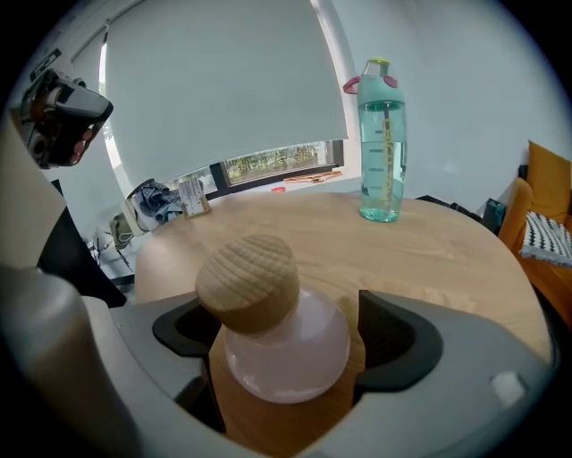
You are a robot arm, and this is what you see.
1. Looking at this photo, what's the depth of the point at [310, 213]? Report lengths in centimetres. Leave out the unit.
28.6
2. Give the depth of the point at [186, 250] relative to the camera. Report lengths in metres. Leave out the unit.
0.238
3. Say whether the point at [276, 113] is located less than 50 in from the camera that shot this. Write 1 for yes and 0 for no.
1
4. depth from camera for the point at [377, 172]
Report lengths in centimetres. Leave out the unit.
18.0
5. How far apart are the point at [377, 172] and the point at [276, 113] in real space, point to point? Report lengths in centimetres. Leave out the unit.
77.7
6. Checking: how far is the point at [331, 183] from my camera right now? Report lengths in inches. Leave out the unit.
29.3
